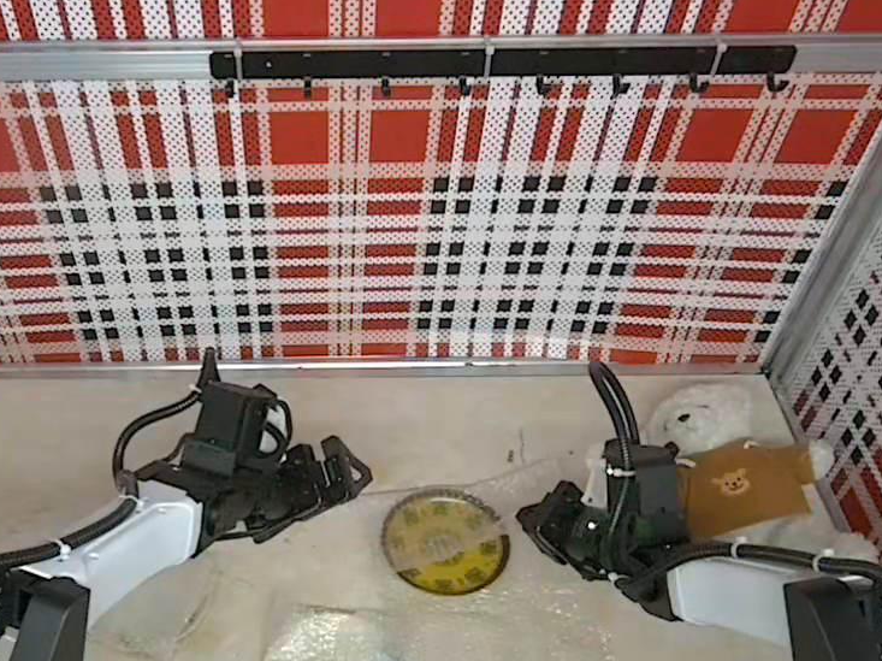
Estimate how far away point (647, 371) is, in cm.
125.0
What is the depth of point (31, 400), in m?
1.225
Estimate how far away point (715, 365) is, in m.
1.269
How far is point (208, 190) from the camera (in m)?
1.071
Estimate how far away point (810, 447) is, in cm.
98.1
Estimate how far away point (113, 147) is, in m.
1.015
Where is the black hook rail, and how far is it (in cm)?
(540, 65), 90.4 cm
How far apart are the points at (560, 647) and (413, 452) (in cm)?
30.7
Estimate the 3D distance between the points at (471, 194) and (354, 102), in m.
0.190
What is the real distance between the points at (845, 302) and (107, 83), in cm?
93.8
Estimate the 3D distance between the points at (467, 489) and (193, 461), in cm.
42.2
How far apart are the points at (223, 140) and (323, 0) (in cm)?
19.7
